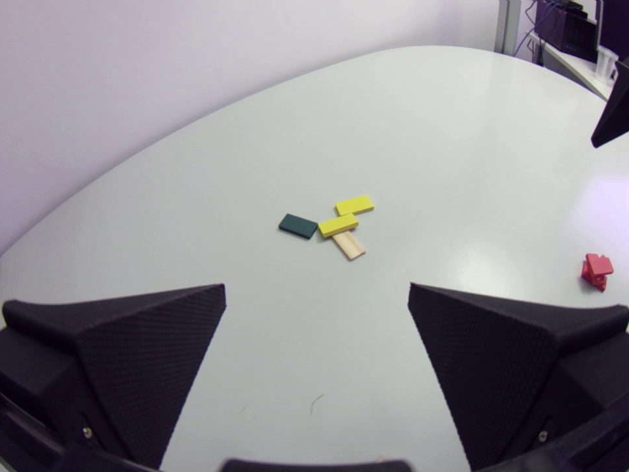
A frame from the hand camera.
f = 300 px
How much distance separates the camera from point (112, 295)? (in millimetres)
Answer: About 315 millimetres.
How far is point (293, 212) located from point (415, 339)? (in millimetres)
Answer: Straight line: 203 millimetres.
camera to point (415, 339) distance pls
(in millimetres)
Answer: I'd estimate 250 millimetres.
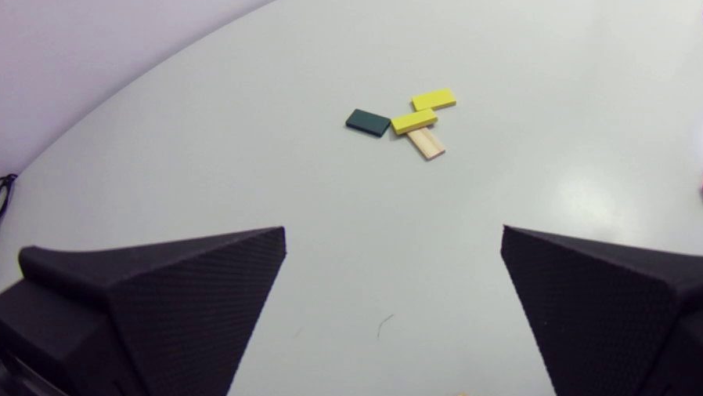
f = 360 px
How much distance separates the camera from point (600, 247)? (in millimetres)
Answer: About 65 millimetres.
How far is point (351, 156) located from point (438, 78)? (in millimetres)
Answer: Straight line: 135 millimetres.
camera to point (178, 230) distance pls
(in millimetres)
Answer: I'd estimate 333 millimetres.
